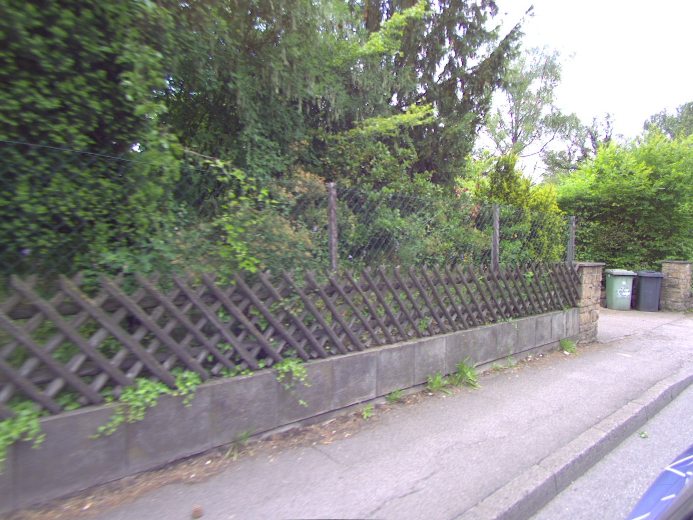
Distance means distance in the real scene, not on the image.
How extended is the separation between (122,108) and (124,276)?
988 mm

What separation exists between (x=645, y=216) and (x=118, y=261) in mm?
13364

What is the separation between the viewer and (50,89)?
2.30 meters

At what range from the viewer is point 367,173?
192 inches

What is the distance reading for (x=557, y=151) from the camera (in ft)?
216

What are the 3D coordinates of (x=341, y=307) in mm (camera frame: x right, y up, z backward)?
(-57, -469, -4461)

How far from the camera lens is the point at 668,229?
12095mm

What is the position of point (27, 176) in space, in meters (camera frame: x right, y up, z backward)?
(-1.81, 0.46, -2.38)

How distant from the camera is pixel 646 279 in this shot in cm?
1158

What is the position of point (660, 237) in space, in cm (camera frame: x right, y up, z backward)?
(857, 59, -1199)

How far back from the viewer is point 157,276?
8.42 ft

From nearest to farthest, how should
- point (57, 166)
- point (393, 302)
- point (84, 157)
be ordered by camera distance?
point (57, 166)
point (84, 157)
point (393, 302)

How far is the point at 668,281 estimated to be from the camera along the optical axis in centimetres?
1161

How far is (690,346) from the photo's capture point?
7.16 m

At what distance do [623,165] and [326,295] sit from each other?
1138 centimetres

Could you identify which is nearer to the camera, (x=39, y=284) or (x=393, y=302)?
(x=39, y=284)

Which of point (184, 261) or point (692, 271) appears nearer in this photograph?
point (184, 261)

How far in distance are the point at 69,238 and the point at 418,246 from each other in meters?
3.90

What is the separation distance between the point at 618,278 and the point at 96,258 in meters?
12.6

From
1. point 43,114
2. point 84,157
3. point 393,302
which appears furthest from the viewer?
point 393,302

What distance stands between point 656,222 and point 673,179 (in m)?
1.17

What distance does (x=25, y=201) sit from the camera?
2.40m

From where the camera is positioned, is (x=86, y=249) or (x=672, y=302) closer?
(x=86, y=249)
